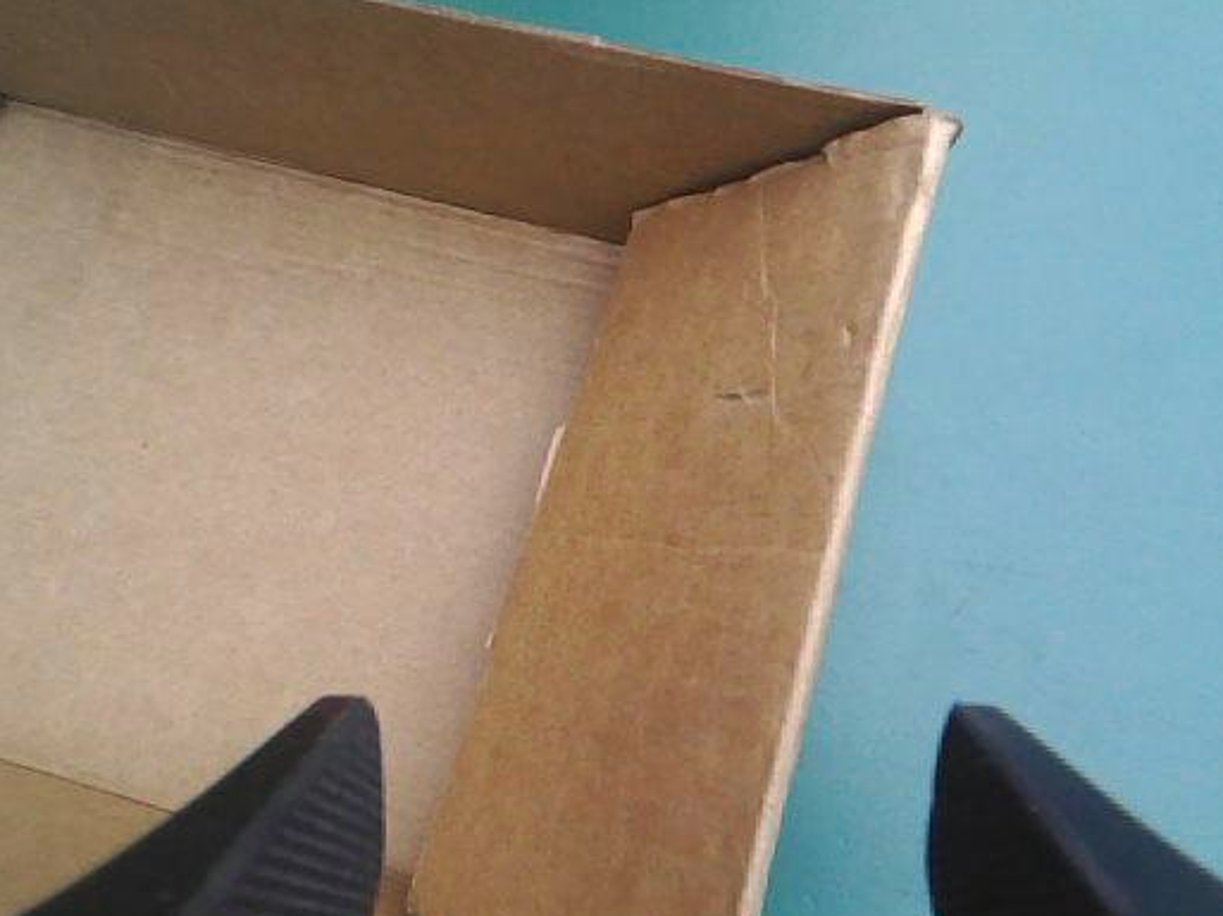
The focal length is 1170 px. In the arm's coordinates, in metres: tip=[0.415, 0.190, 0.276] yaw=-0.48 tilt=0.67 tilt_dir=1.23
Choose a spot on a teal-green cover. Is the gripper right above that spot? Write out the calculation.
Teal-green cover: at (1121, 435)
Where the gripper would land: (695, 805)
Gap right in the picture: about 0.108 m
Gap up in the picture: about 0.100 m
Picture right, in the arm's axes = (cos(yaw), sin(yaw)) = (cos(-0.48), sin(-0.48)) = (0.887, -0.462)
Picture up, in the arm's axes = (-sin(yaw), cos(yaw)) = (0.462, 0.887)
Move = gap right * picture right + gap up * picture up = 0.108 * (0.887, -0.462) + 0.100 * (0.462, 0.887) = (0.142, 0.039) m
Target = tip + move = (0.415, 0.190) + (0.142, 0.039) = (0.557, 0.229) m
Length of the move = sqrt(0.142^2 + 0.039^2) = 0.147 m
Lined up (within 0.02 m)? 0.147 >= 0.02, so no
